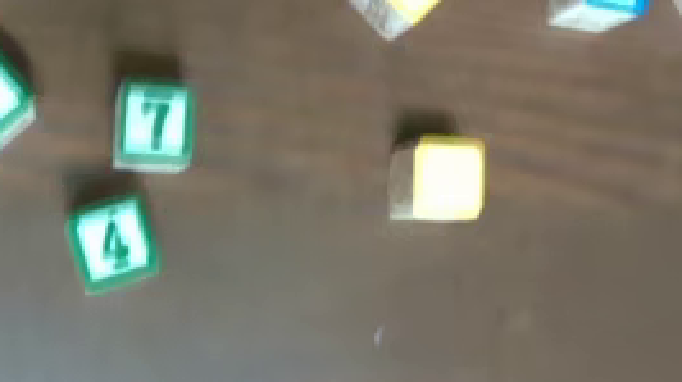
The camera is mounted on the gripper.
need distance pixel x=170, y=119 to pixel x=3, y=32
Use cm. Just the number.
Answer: 8.5
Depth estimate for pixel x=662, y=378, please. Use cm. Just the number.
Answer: 41.9
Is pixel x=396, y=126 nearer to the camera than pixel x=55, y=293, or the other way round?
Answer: pixel x=55, y=293
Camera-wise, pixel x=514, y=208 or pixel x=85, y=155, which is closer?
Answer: pixel x=85, y=155
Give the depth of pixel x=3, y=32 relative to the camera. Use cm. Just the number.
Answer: 33.5
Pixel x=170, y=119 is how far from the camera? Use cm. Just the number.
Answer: 32.4
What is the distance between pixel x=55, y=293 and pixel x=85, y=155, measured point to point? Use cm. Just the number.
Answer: 5.9
